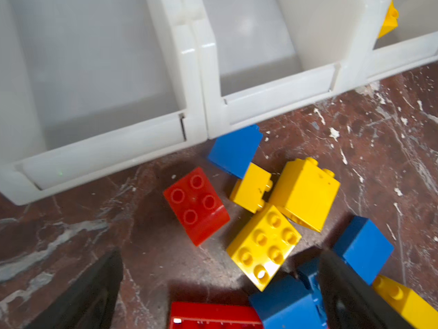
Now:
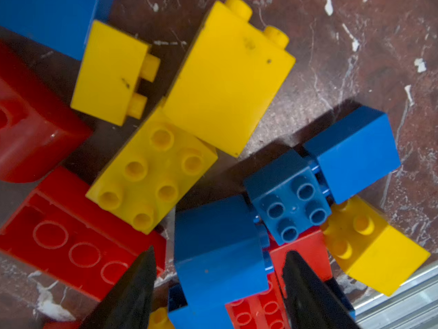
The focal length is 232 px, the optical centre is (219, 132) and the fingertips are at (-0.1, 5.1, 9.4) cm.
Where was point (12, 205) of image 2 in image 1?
[172, 266]
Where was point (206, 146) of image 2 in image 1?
[295, 229]
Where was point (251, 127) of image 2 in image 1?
[325, 217]
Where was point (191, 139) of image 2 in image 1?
[289, 223]
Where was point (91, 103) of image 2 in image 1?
[243, 200]
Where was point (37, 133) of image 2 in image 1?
[220, 212]
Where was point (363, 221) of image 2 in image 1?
[395, 290]
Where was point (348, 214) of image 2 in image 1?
[384, 289]
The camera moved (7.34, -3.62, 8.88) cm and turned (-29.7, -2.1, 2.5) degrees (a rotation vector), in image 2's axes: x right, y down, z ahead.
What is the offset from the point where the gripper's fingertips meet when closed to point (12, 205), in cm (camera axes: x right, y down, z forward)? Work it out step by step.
Match in image 1: (172, 266)
Lens distortion: small
Without the rotation = (172, 266) rotated by (29.7, 2.1, -2.5) degrees = (189, 134)
Shift in x = 189 - 12 = 177 px
Pixels from centre = 189 - 219 = -30 px
Depth = (focal length × move right - pixels from centre × move ahead) / shift = (232 × 7.34 - (-30) × 8.88) / 177 = (1702.88 - (-266.4)) / 177 = 1969.28 / 177 = 11.1 cm
Right of the camera ≈ -9.9 cm
Down from the camera ≈ 3.3 cm
Offset = (right, down, depth) - fingertips = (-9.9, 3.3, 11.1) - (-0.1, 5.1, 9.4) = (-9.8, -1.8, 1.7) cm
Is that point where the fingertips would close? no
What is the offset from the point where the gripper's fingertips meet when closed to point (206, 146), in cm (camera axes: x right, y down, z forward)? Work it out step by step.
Match in image 1: (295, 229)
Lens distortion: small
Without the rotation = (295, 229) rotated by (29.7, 2.1, -2.5) degrees = (301, 101)
Shift in x = 301 - 206 = 95 px
Pixels from centre = 301 - 219 = 82 px
Depth = (focal length × move right - pixels from centre × move ahead) / shift = (232 × 7.34 - 82 × 8.88) / 95 = (1702.88 - 728.16) / 95 = 974.72 / 95 = 10.3 cm
Right of the camera = (x - centre x) × depth / focal length = (206 - 219) × 10.3 / 232 = -0.6 cm
Down from the camera = (y - centre y) × depth / focal length = (146 - 132) × 10.3 / 232 = 0.6 cm
Offset = (right, down, depth) - fingertips = (-0.6, 0.6, 10.3) - (-0.1, 5.1, 9.4) = (-0.5, -4.5, 0.9) cm
Is that point where the fingertips would close? no
